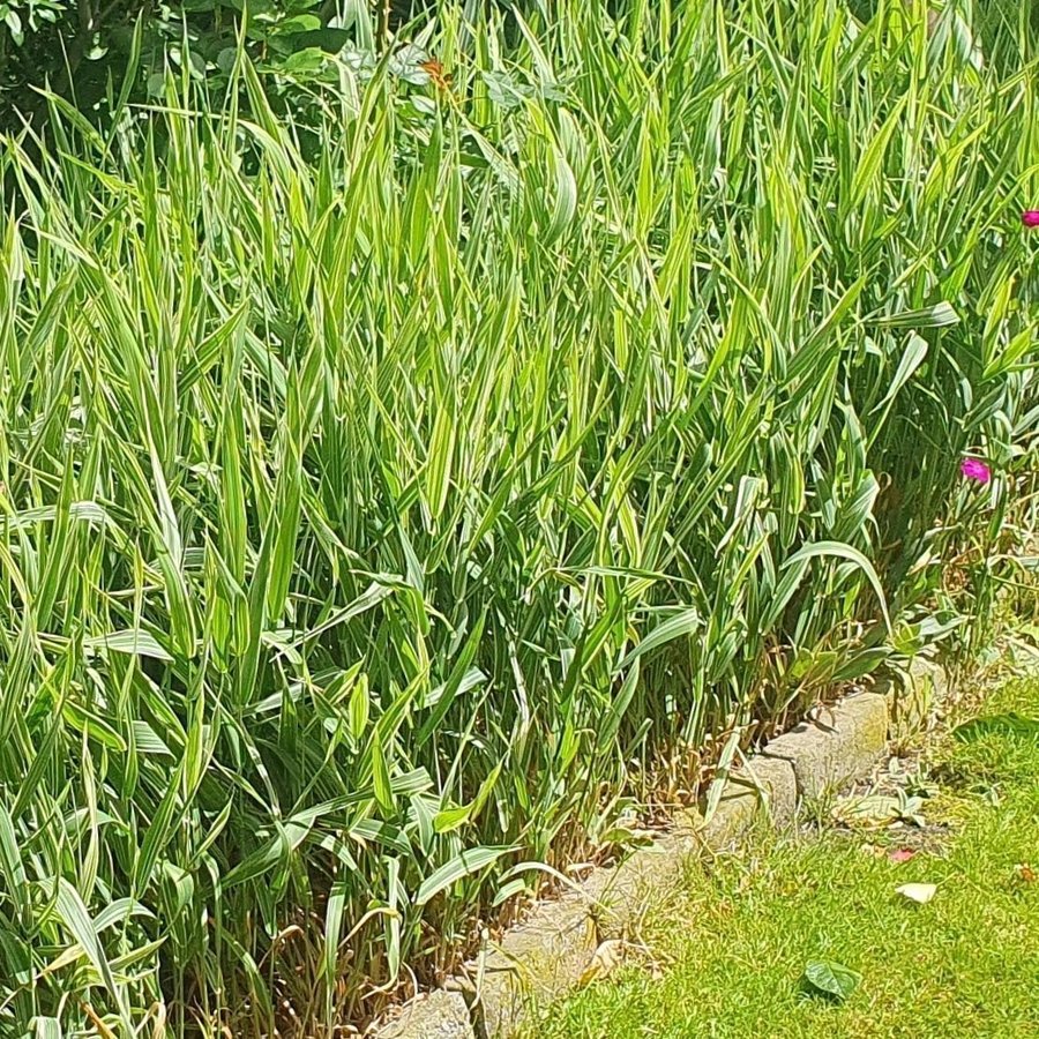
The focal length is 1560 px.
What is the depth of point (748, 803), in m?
2.686
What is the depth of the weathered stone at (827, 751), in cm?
285.2
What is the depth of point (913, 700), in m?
3.014
